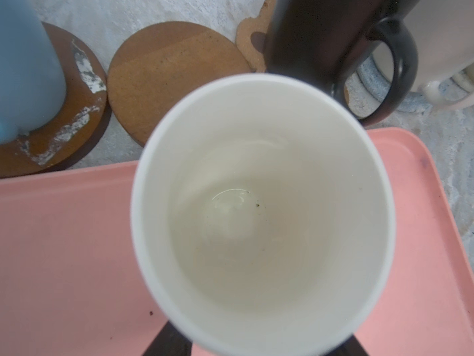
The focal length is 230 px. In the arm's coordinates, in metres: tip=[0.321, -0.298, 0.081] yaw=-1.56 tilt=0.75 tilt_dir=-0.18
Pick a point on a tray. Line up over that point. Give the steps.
Tray: pixel (38, 256)
Going straight down, the gripper lands at: (248, 314)
Error right in the picture ~ -0.120 m
Error up in the picture ~ 0.021 m
Picture right, in the arm's axes = (cos(yaw), sin(yaw)) = (cos(-1.56), sin(-1.56)) = (0.011, -1.000)
Picture up, in the arm's axes = (-sin(yaw), cos(yaw)) = (1.000, 0.011)
Move = error right * picture right + error up * picture up = -0.120 * (0.011, -1.000) + 0.021 * (1.000, 0.011) = (0.020, 0.120) m
Goal = tip + move = (0.321, -0.298) + (0.020, 0.120) = (0.341, -0.178) m
Distance to move = sqrt(0.020**2 + 0.120**2) = 0.122 m
Lined up to begin with (within 0.02 m)? 0.122 >= 0.02, so no
